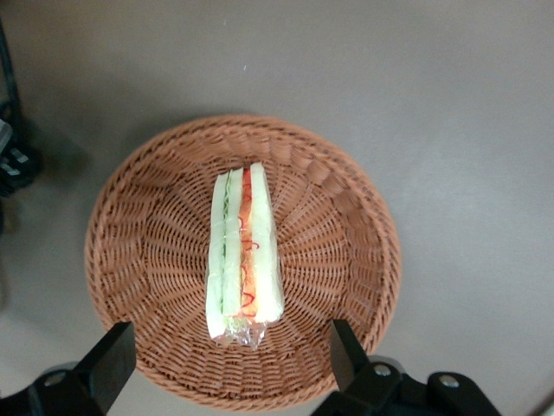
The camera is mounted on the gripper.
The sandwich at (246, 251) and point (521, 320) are 328 mm apart.
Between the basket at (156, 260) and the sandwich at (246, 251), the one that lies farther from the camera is the basket.
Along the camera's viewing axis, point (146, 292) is 357 mm out.
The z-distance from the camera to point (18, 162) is 322 mm.
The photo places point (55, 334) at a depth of 388 mm.
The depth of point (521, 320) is 372 mm.
